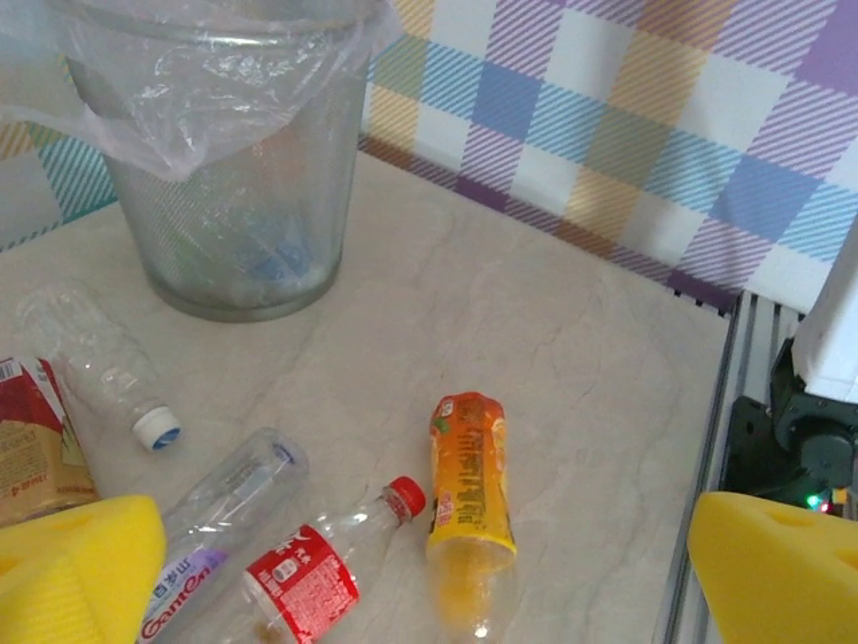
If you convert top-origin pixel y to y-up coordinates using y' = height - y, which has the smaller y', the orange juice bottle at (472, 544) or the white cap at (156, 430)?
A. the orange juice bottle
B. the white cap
A. the orange juice bottle
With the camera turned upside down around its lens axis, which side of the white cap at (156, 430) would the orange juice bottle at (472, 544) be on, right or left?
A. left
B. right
A. left
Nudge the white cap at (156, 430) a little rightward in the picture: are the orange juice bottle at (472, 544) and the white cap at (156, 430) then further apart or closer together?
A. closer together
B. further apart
A. closer together
